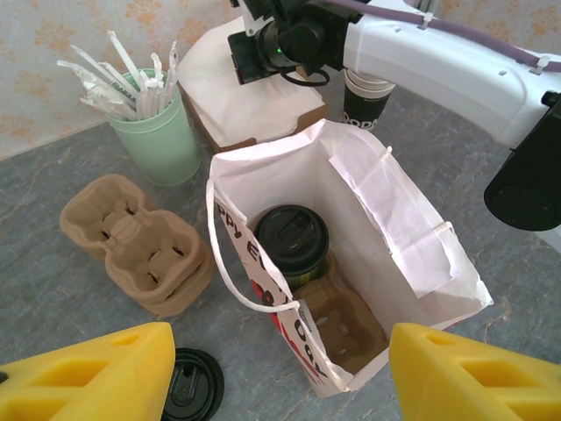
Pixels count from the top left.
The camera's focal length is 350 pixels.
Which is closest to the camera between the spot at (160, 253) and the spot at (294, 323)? the spot at (294, 323)
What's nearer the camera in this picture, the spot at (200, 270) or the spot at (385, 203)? the spot at (385, 203)
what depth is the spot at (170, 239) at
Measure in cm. about 45.1 cm
